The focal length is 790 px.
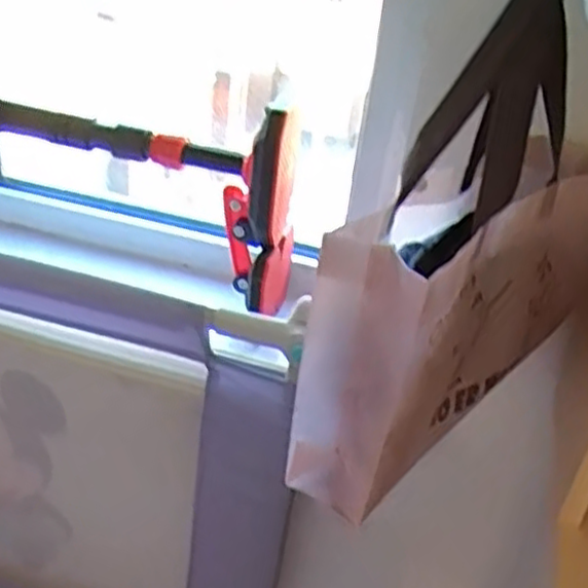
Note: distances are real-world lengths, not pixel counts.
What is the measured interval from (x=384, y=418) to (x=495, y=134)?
19.3 centimetres

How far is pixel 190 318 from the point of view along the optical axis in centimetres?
76.7

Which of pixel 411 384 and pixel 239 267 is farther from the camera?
pixel 239 267

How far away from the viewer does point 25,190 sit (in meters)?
1.059

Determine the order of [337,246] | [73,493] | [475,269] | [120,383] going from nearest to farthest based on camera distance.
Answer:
[337,246] → [475,269] → [120,383] → [73,493]

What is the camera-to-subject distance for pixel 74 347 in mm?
866

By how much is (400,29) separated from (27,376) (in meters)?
0.568

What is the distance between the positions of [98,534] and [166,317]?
42.9 centimetres

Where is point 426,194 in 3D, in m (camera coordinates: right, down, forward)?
(0.095, -0.071, 0.574)

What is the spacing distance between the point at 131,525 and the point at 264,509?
0.218 meters

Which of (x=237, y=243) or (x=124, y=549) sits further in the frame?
(x=124, y=549)

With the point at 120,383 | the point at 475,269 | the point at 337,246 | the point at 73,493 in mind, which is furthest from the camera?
the point at 73,493

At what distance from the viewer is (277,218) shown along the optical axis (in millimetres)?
823

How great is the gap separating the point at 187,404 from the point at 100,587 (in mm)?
396

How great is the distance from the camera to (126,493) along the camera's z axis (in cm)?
100.5

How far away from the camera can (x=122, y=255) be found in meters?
1.025

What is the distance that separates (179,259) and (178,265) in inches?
0.56

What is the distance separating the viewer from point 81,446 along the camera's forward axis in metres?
0.977

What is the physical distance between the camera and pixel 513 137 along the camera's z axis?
19.51 inches

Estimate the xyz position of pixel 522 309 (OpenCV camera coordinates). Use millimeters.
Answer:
(179, 13, 623)

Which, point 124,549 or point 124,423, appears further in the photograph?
point 124,549

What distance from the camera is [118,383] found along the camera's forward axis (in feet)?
2.933

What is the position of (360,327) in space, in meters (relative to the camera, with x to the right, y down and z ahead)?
(0.041, 0.021, 0.492)
